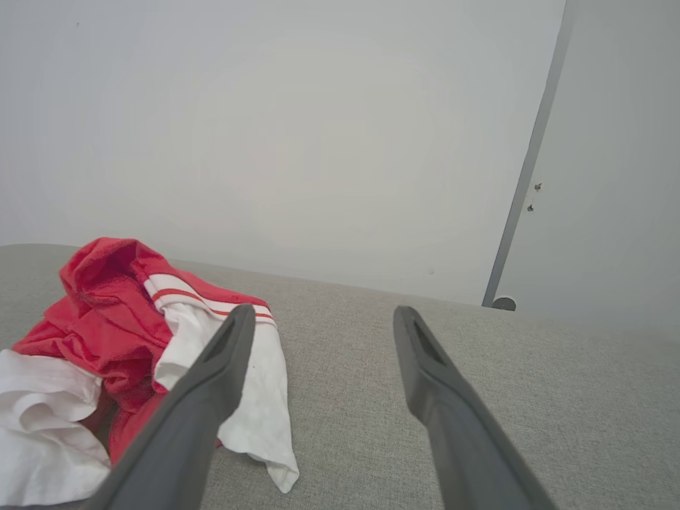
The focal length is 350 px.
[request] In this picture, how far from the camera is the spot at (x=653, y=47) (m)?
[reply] The range from the camera to the spot at (x=653, y=47) is 0.488 metres.
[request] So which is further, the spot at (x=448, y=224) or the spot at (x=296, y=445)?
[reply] In this photo, of the spot at (x=448, y=224) and the spot at (x=296, y=445), the more distant one is the spot at (x=448, y=224).
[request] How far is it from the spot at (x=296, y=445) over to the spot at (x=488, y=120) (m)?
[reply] Straight-line distance, the spot at (x=296, y=445) to the spot at (x=488, y=120): 0.499 metres.
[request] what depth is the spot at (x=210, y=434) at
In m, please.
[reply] The camera is separated from the spot at (x=210, y=434) by 0.074 metres.
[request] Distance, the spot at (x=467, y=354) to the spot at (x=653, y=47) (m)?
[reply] The distance from the spot at (x=467, y=354) to the spot at (x=653, y=47) is 0.518 metres.
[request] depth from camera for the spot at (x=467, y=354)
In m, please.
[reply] Relative to the camera, the spot at (x=467, y=354) sits at a depth of 0.341 metres.
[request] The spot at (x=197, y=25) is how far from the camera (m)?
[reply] The distance between the lens and the spot at (x=197, y=25) is 0.523 metres.
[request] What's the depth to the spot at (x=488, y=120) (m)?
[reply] From the viewpoint of this photo, the spot at (x=488, y=120) is 0.523 metres away.
